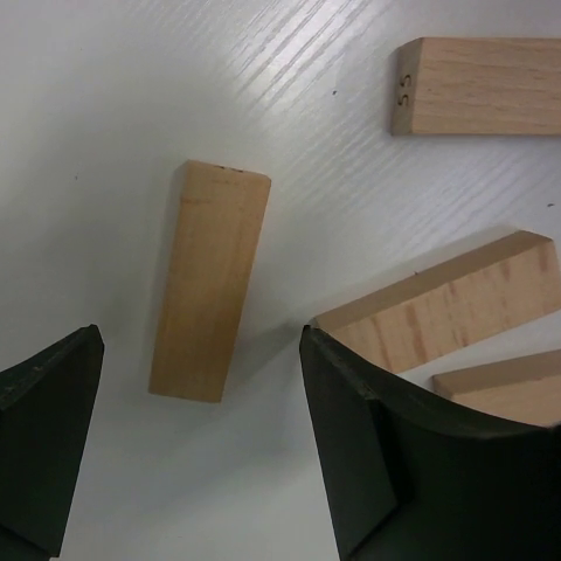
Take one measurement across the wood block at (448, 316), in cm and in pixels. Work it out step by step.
True size ~ 2.7 cm
Edge pixels: (429, 269), (461, 347)
Size in pixels = sqrt((461 - 429)**2 + (347 - 269)**2) = 84 px
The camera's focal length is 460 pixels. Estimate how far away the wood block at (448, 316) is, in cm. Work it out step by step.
Distance = focal length * true size / size in pixels = 460 * 2.7 / 84 = 14.8 cm
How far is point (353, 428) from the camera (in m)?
0.091
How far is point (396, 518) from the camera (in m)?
0.071
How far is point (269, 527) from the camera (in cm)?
18.6
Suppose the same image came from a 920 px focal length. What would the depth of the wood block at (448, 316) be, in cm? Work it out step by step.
Distance = focal length * true size / size in pixels = 920 * 2.7 / 84 = 29.6 cm
